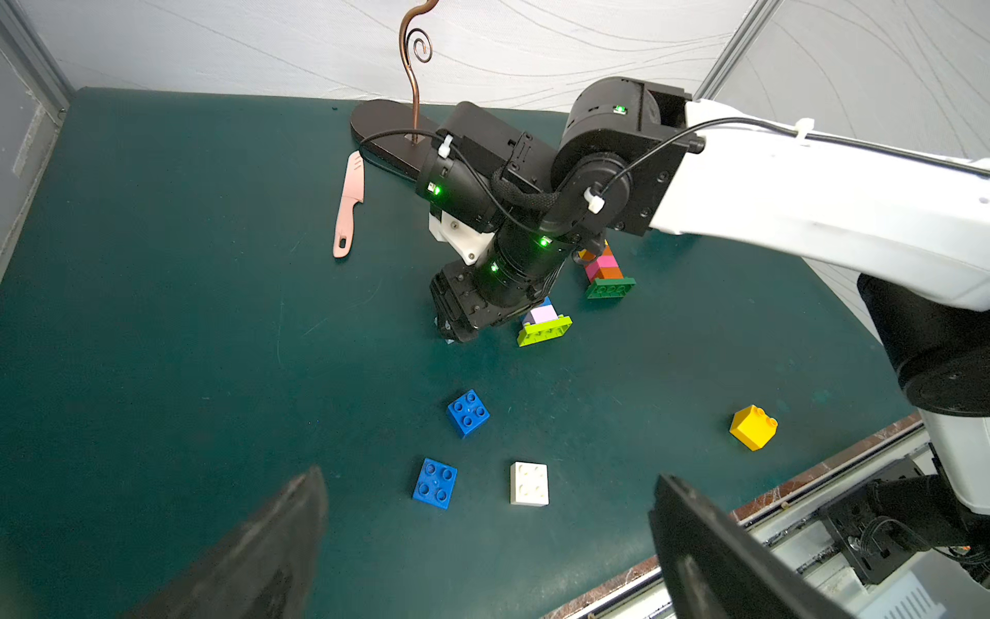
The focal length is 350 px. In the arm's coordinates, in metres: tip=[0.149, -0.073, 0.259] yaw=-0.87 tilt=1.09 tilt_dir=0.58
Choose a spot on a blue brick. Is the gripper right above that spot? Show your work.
Blue brick: at (438, 475)
Spot straight below the gripper: (422, 539)
Error right in the picture ≈ 0.008 m
Error up in the picture ≈ 0.045 m
Picture right, in the arm's axes = (cos(yaw), sin(yaw)) = (cos(-0.87), sin(-0.87)) = (0.645, -0.764)
Picture up, in the arm's axes = (-sin(yaw), cos(yaw)) = (0.764, 0.645)
Move = error right × picture right + error up × picture up = 0.008 × (0.645, -0.764) + 0.045 × (0.764, 0.645) = (0.040, 0.023) m
Target = tip + move = (0.149, -0.073) + (0.040, 0.023) = (0.189, -0.050) m
Distance to move = √(0.040² + 0.023²) = 0.046 m
Lined up (within 0.02 m)? 0.046 ≥ 0.02, so no
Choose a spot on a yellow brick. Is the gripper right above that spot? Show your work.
Yellow brick: at (754, 428)
Spot straight below the gripper: (422, 539)
Error right in the picture ≈ 0.370 m
Error up in the picture ≈ 0.104 m
Picture right, in the arm's axes = (cos(yaw), sin(yaw)) = (cos(-0.87), sin(-0.87)) = (0.645, -0.764)
Picture up, in the arm's axes = (-sin(yaw), cos(yaw)) = (0.764, 0.645)
Move = error right × picture right + error up × picture up = 0.370 × (0.645, -0.764) + 0.104 × (0.764, 0.645) = (0.318, -0.216) m
Target = tip + move = (0.149, -0.073) + (0.318, -0.216) = (0.467, -0.289) m
Distance to move = √(0.318² + (-0.216)²) = 0.384 m
Lined up (within 0.02 m)? 0.384 ≥ 0.02, so no
